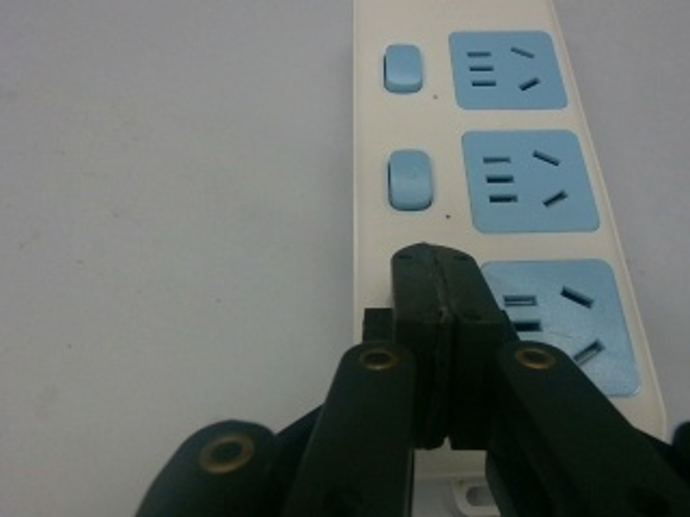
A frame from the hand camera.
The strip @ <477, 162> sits 13.0cm from the camera.
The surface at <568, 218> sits 12.1cm from the camera.
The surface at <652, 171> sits 16.1cm from the camera.
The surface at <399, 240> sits 12.1cm from the camera.
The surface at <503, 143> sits 13.3cm from the camera.
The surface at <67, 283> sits 15.3cm from the camera.
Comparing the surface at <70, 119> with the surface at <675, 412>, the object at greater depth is the surface at <70, 119>.
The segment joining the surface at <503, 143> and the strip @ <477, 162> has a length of 1.1cm.
